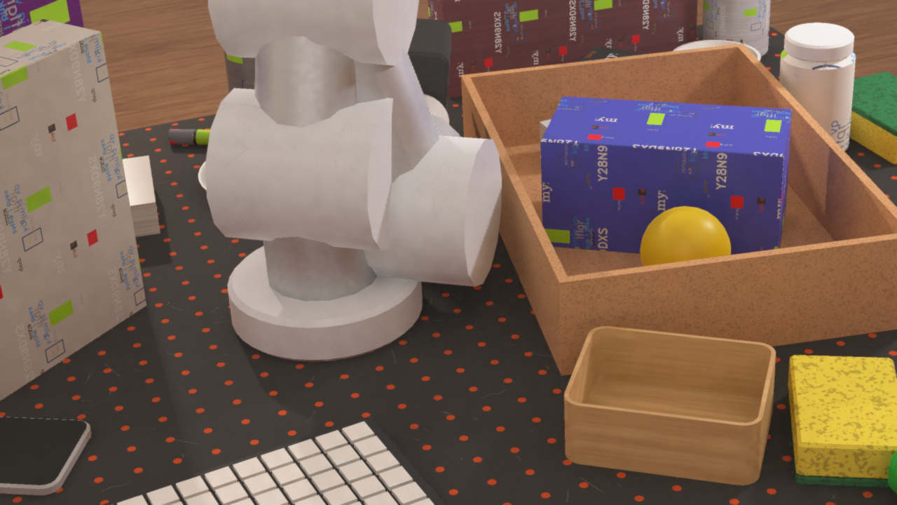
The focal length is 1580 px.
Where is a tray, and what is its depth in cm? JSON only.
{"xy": [672, 389], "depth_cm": 107.7}
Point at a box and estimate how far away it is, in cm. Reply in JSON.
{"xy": [662, 170], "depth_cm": 120.6}
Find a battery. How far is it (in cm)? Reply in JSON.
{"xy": [188, 137], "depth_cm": 147.0}
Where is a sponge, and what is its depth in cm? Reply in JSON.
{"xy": [842, 419], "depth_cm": 98.9}
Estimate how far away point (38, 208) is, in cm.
109.9
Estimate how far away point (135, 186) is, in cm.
133.8
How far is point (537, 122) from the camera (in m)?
1.425
